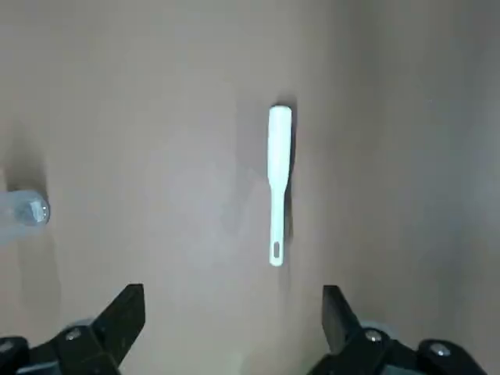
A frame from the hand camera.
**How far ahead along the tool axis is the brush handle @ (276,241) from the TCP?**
0.373 metres forward.

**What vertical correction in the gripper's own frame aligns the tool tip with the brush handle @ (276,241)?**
0.085 metres down.

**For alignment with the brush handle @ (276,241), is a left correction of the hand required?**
No

